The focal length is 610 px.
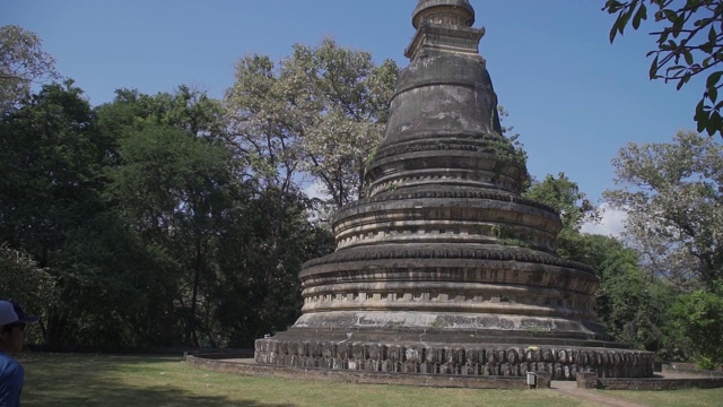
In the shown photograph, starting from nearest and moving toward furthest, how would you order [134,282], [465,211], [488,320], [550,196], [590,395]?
[590,395] < [488,320] < [465,211] < [134,282] < [550,196]

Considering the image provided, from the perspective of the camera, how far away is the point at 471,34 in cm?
2298

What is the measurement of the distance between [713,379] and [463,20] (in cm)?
1581

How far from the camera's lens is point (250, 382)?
12.4 meters

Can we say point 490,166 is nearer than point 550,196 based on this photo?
Yes

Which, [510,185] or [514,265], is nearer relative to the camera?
[514,265]

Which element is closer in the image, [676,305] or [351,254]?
[351,254]

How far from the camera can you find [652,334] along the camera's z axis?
30078 millimetres

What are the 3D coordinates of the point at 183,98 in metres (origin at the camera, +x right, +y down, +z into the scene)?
(-9.93, -5.83, 34.12)

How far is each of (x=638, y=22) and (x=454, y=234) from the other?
44.0 feet

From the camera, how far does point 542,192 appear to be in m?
32.4

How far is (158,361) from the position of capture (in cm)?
1966

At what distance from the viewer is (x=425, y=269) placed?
51.2 ft

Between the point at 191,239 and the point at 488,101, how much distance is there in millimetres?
15820

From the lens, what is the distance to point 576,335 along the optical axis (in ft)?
50.8

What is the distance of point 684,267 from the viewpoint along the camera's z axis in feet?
114

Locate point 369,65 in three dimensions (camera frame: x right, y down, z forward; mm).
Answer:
(504, -8227, 36344)

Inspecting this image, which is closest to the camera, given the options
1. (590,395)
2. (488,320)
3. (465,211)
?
(590,395)

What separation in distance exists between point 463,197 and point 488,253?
289 cm

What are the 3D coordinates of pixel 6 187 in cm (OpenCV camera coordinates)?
(-1348, -62, 2319)

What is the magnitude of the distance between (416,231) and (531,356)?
600 centimetres

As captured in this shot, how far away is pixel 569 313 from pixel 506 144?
670cm

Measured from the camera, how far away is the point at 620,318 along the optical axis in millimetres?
31234
